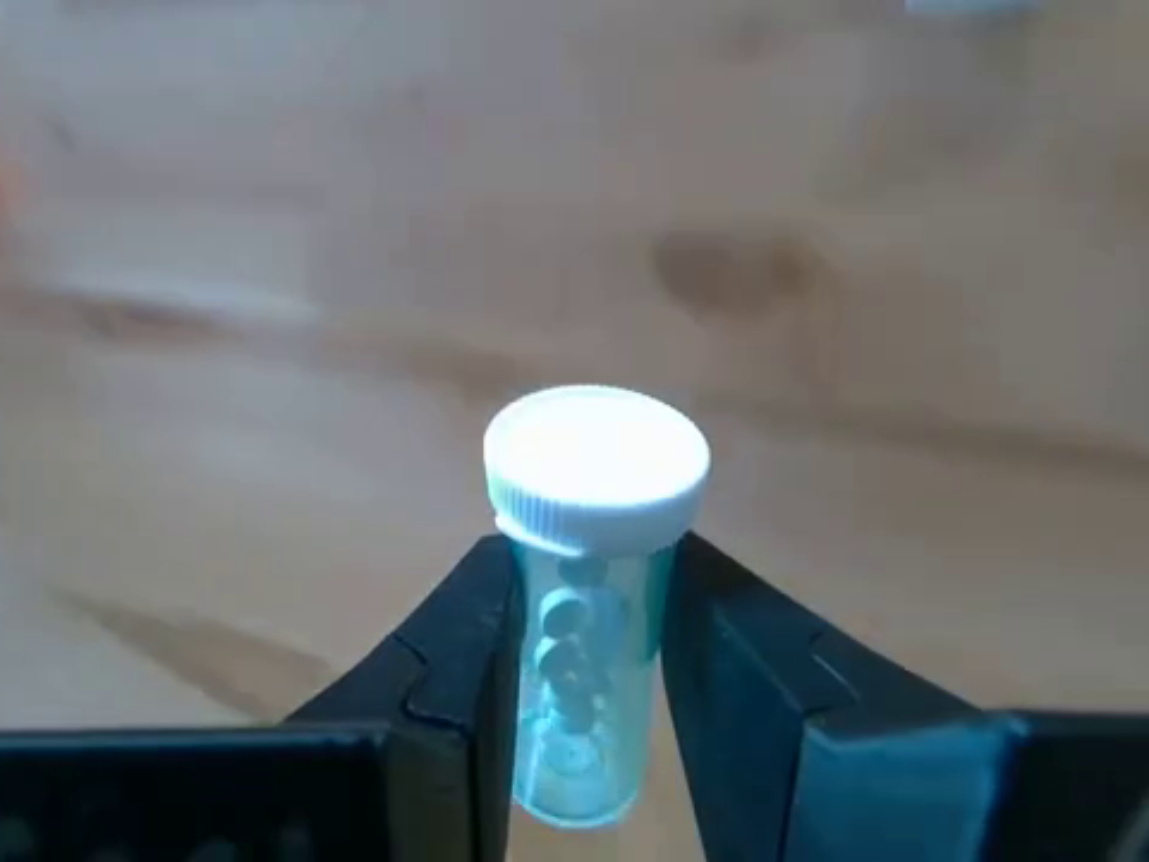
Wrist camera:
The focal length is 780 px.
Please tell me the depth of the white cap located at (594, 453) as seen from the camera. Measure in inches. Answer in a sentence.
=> The z-distance from the camera to the white cap located at (594, 453) is 3.9 inches.
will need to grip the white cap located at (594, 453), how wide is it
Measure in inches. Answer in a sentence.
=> The real-world width of the white cap located at (594, 453) is close to 1.1 inches.
